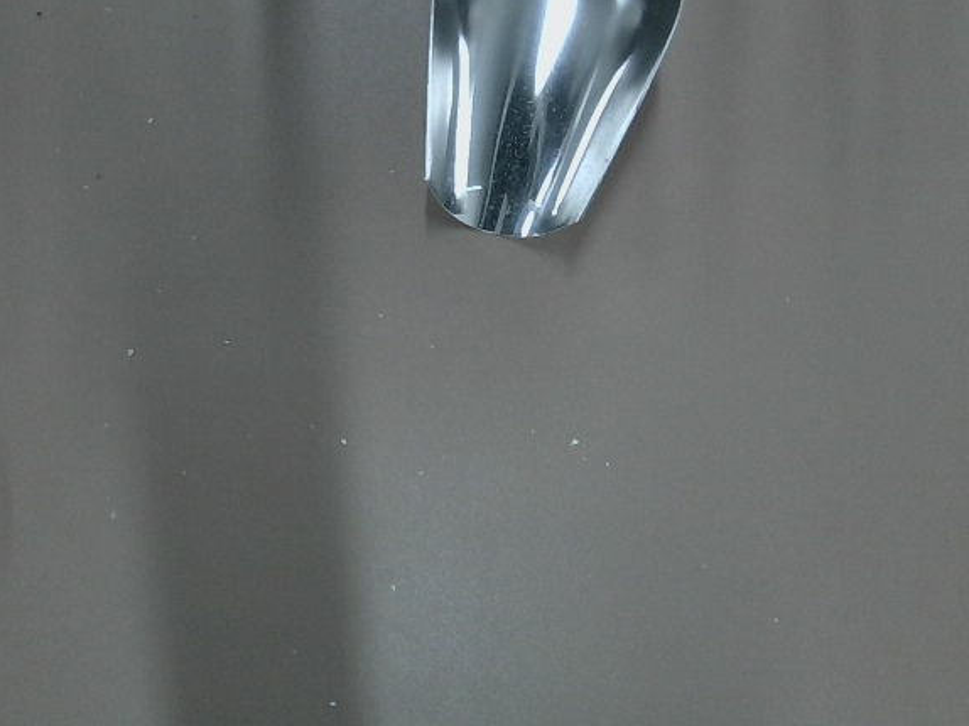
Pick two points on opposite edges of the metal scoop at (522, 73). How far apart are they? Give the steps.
Real size ≈ 9.1 cm
Endpoints: (429, 71), (652, 78)
Size in pixels = √((652 - 429)² + (78 - 71)²) = 223 px
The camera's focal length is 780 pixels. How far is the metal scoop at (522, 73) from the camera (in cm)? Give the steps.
Depth = focal length × real size / size in pixels = 780 × 9.1 / 223 = 31.8 cm
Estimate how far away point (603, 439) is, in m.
0.346
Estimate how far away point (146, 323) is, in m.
0.347
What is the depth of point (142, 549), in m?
0.350
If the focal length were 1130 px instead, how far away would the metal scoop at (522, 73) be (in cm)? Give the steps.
Depth = focal length × real size / size in pixels = 1130 × 9.1 / 223 = 46.1 cm
